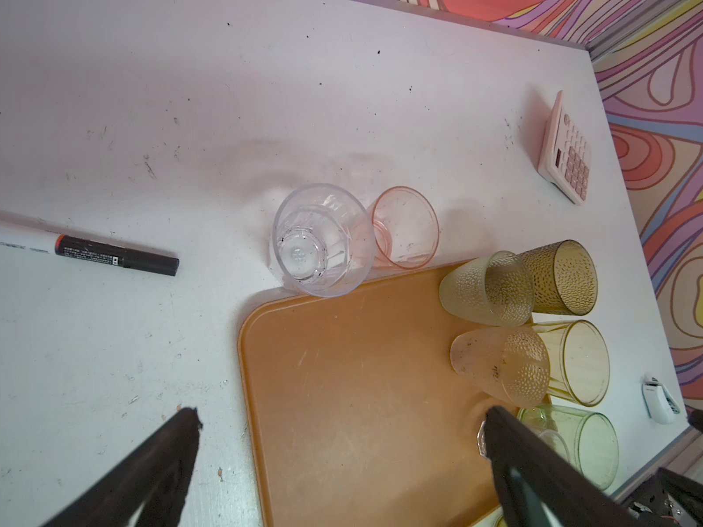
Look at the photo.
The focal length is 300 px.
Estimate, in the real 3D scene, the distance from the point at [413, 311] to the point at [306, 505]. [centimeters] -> 20.9 centimeters.
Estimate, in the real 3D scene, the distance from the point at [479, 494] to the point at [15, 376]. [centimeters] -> 45.7 centimeters.
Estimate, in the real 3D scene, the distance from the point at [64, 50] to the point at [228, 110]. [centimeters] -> 13.5 centimeters.
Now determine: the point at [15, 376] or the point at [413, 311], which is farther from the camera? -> The point at [413, 311].
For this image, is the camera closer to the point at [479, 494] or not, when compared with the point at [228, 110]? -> No.
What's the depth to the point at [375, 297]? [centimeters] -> 33.3 centimeters.
